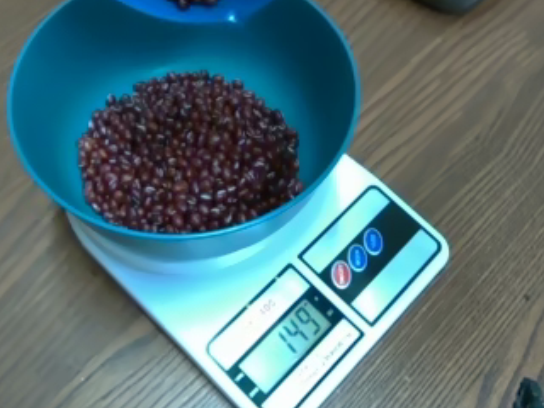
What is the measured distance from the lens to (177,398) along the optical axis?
290mm

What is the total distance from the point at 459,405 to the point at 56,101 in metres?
0.271

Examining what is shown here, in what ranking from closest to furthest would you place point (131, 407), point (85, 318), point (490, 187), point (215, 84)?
point (131, 407) → point (85, 318) → point (215, 84) → point (490, 187)

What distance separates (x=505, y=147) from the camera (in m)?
0.382

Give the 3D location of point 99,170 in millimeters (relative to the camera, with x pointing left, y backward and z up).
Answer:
(93, -296, 18)

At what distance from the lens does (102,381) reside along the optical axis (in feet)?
0.958

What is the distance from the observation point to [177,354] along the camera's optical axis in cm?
30.1

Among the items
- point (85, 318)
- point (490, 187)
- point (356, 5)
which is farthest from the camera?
point (356, 5)

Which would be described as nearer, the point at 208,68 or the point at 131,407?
the point at 131,407

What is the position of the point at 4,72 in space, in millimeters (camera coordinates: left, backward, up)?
(196, -398, 96)

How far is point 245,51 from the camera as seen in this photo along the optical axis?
1.102ft

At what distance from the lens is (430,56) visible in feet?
1.378

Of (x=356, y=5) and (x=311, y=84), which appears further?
(x=356, y=5)

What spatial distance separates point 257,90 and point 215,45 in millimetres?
38

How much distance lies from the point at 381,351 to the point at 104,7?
0.797 feet

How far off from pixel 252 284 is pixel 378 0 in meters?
0.270

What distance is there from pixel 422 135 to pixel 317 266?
0.135m

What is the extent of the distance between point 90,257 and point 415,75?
0.856ft

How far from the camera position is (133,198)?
28.5 centimetres

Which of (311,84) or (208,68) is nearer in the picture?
(311,84)

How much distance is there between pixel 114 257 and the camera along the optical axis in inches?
11.83

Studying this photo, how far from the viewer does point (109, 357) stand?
11.77 inches

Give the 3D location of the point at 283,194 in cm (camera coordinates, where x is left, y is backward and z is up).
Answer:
(-0.6, -29.8, 0.5)
